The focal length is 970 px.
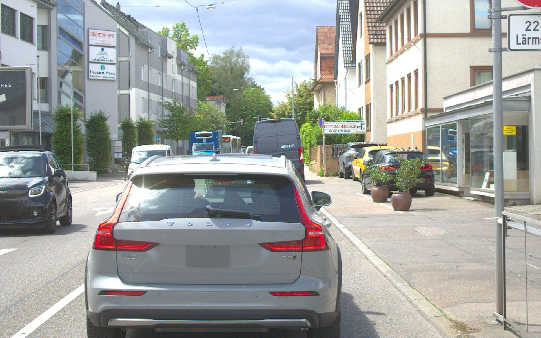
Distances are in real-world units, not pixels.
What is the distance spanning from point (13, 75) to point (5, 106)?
4.71ft

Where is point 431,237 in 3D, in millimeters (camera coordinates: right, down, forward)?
(2762, 1214, 16362)

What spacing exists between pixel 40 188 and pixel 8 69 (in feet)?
89.9

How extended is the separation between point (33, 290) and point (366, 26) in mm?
51320

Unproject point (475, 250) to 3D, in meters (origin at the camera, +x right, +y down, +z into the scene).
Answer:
(3.04, 1.24, 14.19)

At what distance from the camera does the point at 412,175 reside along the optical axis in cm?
2283

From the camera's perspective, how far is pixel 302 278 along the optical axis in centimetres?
631

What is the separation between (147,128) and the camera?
240 feet

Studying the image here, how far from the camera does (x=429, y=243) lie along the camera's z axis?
1526 cm

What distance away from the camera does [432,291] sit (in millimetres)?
10298

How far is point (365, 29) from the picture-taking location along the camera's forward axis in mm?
60749

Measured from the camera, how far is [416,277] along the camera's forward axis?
11.5 meters

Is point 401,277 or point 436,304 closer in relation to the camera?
point 436,304

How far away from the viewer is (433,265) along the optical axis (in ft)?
41.1

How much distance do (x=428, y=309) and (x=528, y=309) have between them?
3.00 ft

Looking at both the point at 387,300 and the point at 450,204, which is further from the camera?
the point at 450,204

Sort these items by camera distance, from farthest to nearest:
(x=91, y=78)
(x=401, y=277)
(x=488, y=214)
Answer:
1. (x=91, y=78)
2. (x=488, y=214)
3. (x=401, y=277)

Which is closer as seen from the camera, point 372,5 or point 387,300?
point 387,300

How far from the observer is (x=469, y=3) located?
37.0 metres

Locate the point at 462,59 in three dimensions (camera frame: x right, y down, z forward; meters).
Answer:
(7.43, -4.04, 37.04)

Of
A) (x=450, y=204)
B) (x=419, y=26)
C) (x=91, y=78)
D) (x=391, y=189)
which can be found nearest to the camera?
(x=450, y=204)

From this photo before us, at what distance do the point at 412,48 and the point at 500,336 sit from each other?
112 ft

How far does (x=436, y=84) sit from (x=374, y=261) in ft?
80.5
